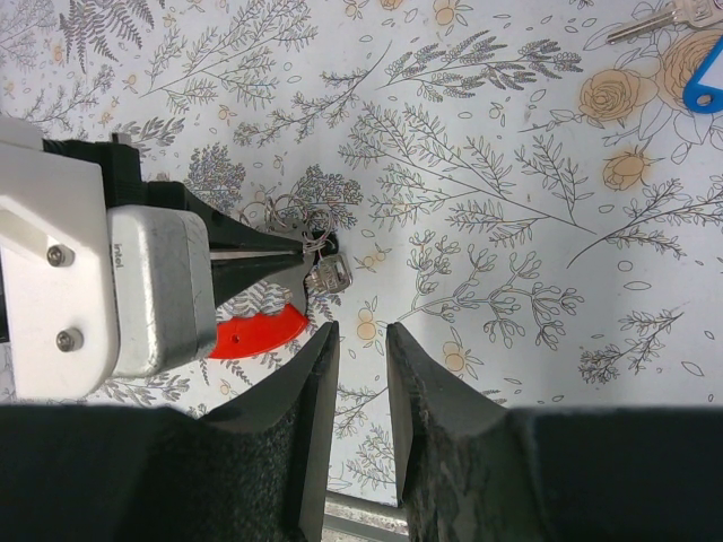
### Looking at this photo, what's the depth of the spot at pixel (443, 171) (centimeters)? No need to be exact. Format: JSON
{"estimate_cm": 26}

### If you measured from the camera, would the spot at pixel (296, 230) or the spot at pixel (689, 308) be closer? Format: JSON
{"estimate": "spot at pixel (689, 308)"}

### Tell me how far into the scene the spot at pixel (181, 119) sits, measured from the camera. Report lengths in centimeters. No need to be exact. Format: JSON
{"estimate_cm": 34}

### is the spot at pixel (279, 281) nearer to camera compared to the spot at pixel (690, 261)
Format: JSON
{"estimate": false}

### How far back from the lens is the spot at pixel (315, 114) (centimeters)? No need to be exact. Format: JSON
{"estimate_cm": 29}

